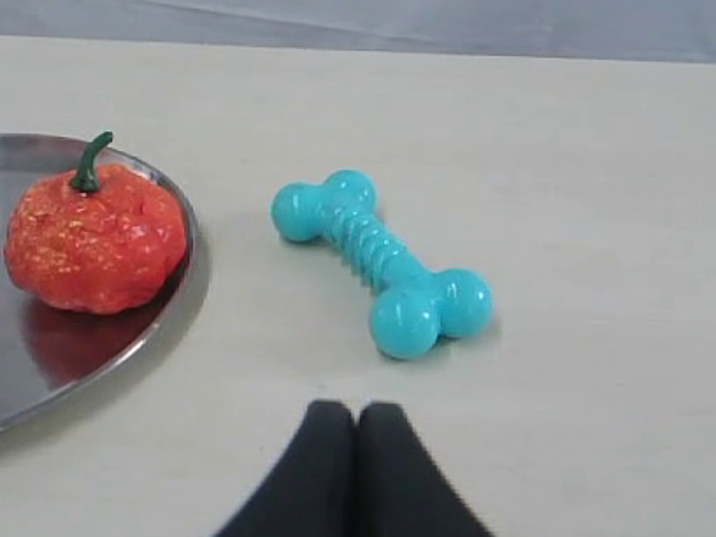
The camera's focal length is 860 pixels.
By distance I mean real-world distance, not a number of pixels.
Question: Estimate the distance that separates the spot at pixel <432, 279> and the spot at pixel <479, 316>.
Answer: roughly 27 mm

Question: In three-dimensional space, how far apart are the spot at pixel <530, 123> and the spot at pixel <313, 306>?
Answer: roughly 241 mm

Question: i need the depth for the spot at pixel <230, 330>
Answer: roughly 404 mm

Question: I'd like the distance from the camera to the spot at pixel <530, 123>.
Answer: roughly 580 mm

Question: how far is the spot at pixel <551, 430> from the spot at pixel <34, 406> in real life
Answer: roughly 207 mm

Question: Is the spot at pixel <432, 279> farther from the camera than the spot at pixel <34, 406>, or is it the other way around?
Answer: the spot at pixel <432, 279>

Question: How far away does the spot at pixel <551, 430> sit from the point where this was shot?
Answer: roughly 357 mm

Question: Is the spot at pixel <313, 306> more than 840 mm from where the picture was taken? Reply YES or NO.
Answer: NO

